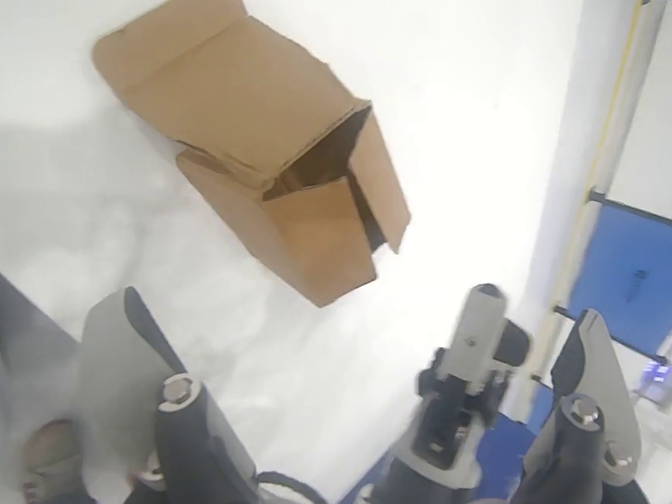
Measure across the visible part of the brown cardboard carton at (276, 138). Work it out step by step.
True size: about 14.9 cm
Opposite edges: (162, 5), (372, 251)
Size in the image = sqrt((372 - 162)^2 + (251 - 5)^2) = 323 px
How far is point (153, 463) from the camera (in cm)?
7.7
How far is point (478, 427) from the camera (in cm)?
20.2
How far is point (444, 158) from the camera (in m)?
0.371
